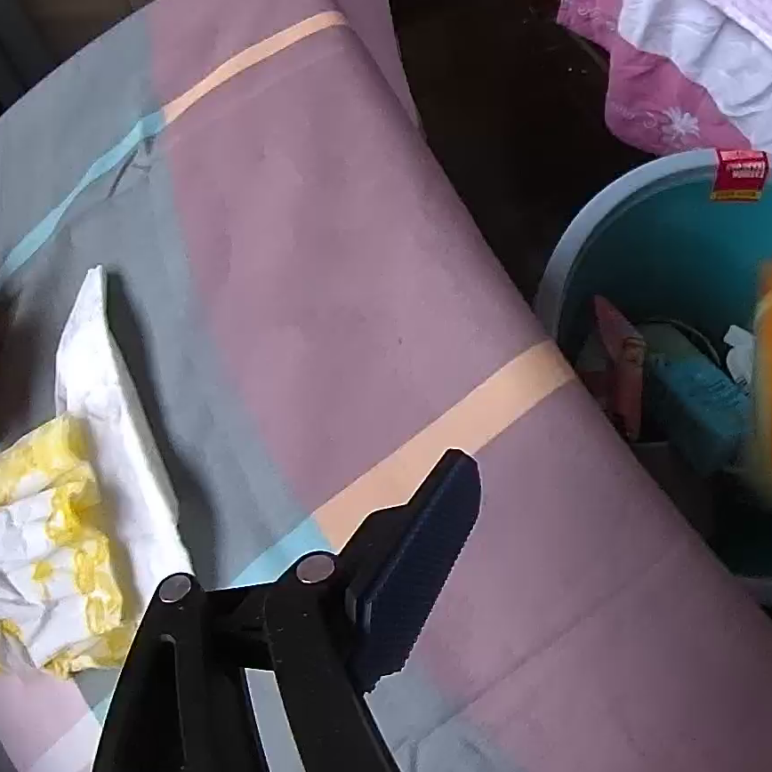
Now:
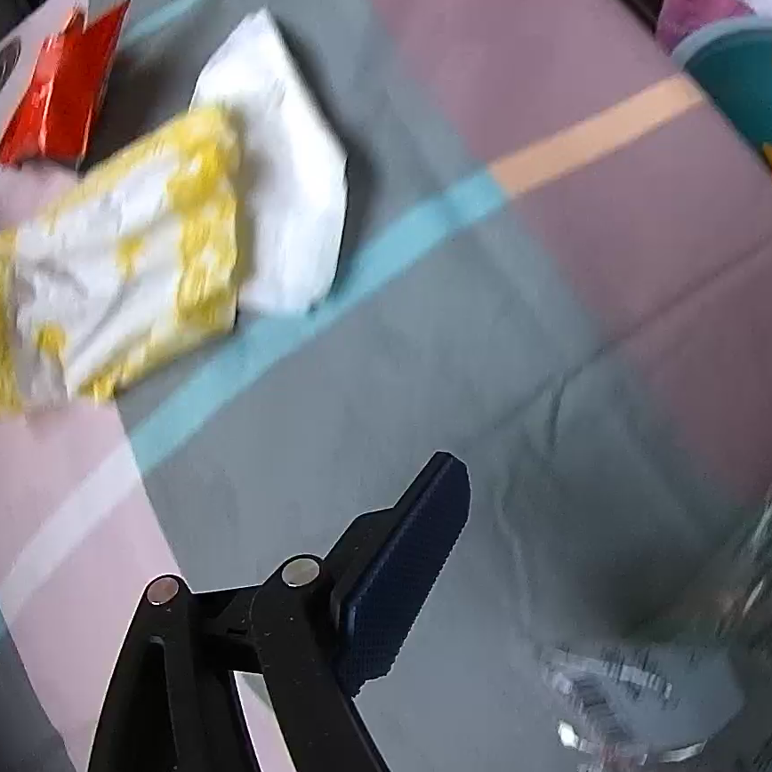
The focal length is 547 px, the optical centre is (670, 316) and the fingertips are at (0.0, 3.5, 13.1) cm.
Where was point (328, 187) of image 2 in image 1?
[171, 539]
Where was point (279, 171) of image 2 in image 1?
[134, 501]
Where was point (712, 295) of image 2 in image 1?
[562, 655]
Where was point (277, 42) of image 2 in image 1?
[106, 333]
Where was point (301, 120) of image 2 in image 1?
[136, 450]
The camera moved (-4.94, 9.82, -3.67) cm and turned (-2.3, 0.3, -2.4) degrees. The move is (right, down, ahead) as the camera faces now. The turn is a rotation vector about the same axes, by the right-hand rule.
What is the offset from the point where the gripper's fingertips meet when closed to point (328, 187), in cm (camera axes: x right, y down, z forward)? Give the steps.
In image 1: (171, 539)
Lens distortion: too large to triangulate
Depth ~ 14.0 cm
Right of the camera ~ -10.4 cm
Down from the camera ~ -3.9 cm
From the fingertips = (right, down, depth) - fingertips = (-10.4, -3.9, 14.0) - (0.0, 3.5, 13.1) = (-10.4, -7.4, 0.9) cm
Between the fingers? no
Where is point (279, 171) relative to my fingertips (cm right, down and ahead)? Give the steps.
In image 1: (134, 501)
Lens distortion: too large to triangulate
Depth ~ 14.0 cm
Right of the camera ~ -12.7 cm
Down from the camera ~ -4.7 cm
From the fingertips = (right, down, depth) - fingertips = (-12.7, -4.7, 14.0) - (0.0, 3.5, 13.1) = (-12.7, -8.2, 0.9) cm
Between the fingers? no
